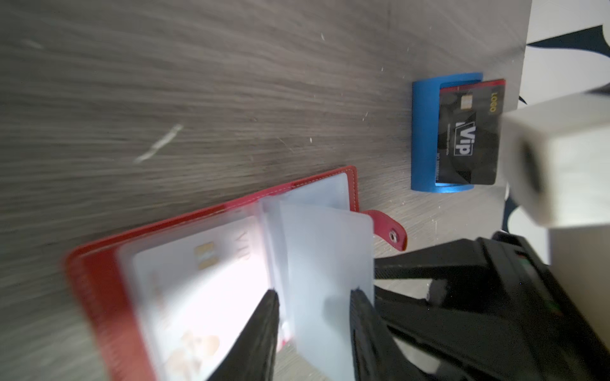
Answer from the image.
What forward distance along the gripper's axis separates the fingertips from the small blue stand near [425, 132] in cm? Round it. Write numbers in words.
fifteen centimetres
Which one's closer to my fingers, the black VIP card near [468, 139] or the pale credit card near [204, 269]?
the pale credit card
How big is the sideways gap from the hand to the small blue stand near [425, 132], and which way in cm? Round it. Write numbers in words.
right by twelve centimetres
What vertical offset, in the gripper frame, lies between the small blue stand near [425, 132] and the gripper's approach axis in cm? Round it. Write numbers in words.
up by four centimetres
